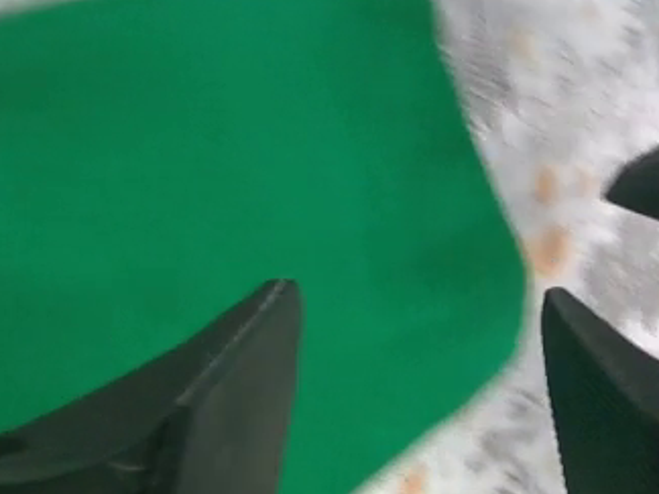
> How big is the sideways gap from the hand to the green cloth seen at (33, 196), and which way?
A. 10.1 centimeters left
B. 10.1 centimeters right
A
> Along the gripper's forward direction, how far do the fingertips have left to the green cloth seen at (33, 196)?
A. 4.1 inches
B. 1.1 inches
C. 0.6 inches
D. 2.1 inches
D
